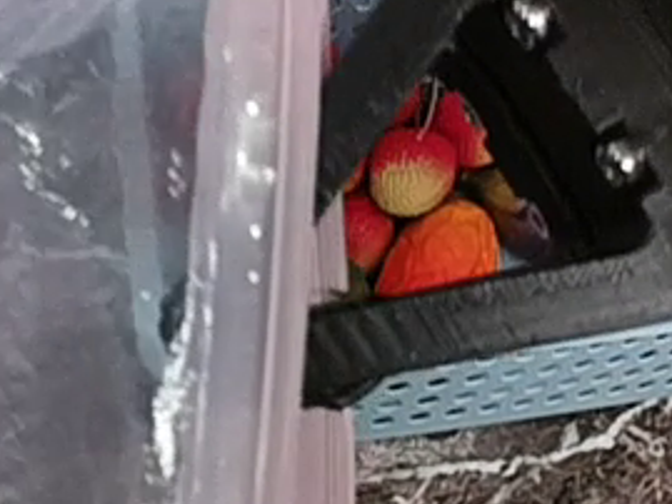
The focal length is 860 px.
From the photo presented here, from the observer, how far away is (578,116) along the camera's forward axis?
10.9cm

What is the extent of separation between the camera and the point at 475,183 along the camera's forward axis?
1.276ft

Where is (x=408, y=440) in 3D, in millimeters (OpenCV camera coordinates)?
(31, 77, 349)

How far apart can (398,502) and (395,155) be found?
0.141 metres

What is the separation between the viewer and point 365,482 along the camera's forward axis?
33.6 centimetres

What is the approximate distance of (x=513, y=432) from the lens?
1.173ft

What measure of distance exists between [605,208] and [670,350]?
23.5 cm

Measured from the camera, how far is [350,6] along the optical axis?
403 mm

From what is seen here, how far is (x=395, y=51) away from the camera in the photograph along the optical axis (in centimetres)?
10.8

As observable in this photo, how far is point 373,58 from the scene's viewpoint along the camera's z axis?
109 millimetres

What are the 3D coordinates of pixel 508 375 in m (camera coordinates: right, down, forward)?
(0.064, 0.044, 0.310)

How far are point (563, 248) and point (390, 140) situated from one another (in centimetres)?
23.0

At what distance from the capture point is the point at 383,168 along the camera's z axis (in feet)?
1.163

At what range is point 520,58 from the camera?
0.370 ft

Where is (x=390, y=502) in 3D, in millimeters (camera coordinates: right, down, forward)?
(23, 99, 332)

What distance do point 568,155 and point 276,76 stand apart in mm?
43
